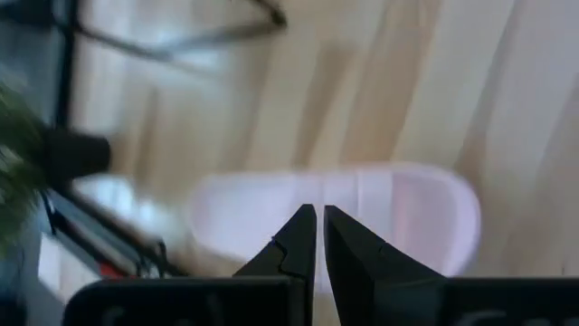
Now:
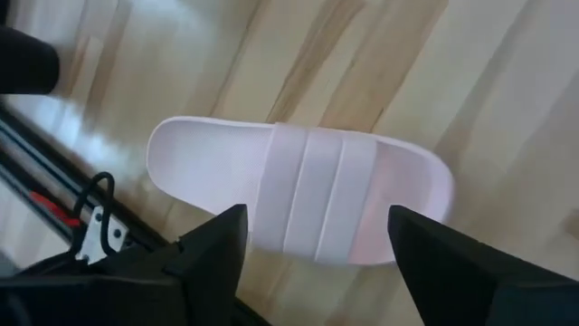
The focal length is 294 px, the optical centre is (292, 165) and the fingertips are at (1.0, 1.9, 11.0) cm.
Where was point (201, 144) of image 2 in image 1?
[235, 197]
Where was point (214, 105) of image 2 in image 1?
[243, 158]
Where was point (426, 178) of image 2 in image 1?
[449, 202]
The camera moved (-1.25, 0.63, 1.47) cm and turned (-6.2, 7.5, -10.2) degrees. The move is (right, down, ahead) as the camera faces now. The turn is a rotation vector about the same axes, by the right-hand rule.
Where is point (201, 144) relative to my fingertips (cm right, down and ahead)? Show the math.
In image 1: (235, 197)
Lens distortion: small
With the camera's turn undone = (235, 197) rotated by (6.2, -7.5, 10.2) degrees = (192, 151)
Shift in x = 192 - 201 = -9 px, too small to triangulate
Depth by eye ~ 27.1 cm
Right of the camera = (x - centre x) * depth / focal length = (201 - 292) * 27.1 / 294 = -8.4 cm
Down from the camera = (y - centre y) * depth / focal length = (144 - 165) * 27.1 / 294 = -1.9 cm
From the fingertips = (right, down, depth) - fingertips = (-8.4, -1.9, 27.1) - (1.0, 1.9, 11.0) = (-9.4, -3.8, 16.1) cm
Is that point where the fingertips would close? no
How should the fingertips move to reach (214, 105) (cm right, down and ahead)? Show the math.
In image 1: (243, 158)
Lens distortion: small
With the camera's turn undone = (243, 158) rotated by (6.2, -7.5, 10.2) degrees = (207, 113)
Shift in y = 113 - 105 = 8 px, too small to triangulate
Depth by eye ~ 27.9 cm
Right of the camera = (x - centre x) * depth / focal length = (214 - 292) * 27.9 / 294 = -7.4 cm
Down from the camera = (y - centre y) * depth / focal length = (105 - 165) * 27.9 / 294 = -5.7 cm
From the fingertips = (right, down, depth) - fingertips = (-7.4, -5.7, 27.9) - (1.0, 1.9, 11.0) = (-8.4, -7.6, 16.9) cm
Is that point where the fingertips would close? no
